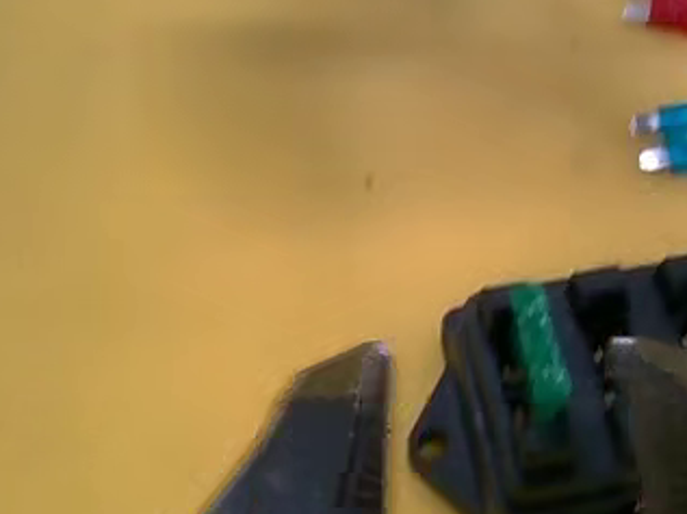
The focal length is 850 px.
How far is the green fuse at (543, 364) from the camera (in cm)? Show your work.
Real size ≈ 2.1 cm
Edge pixels: (523, 285), (556, 413)
Size in pixels = √((556 - 523)² + (413 - 285)²) = 132 px
Distance = focal length · real size / size in pixels = 850 · 2.1 / 132 = 13.5 cm
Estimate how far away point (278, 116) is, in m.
0.20
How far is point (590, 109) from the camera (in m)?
0.20
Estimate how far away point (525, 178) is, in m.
0.19
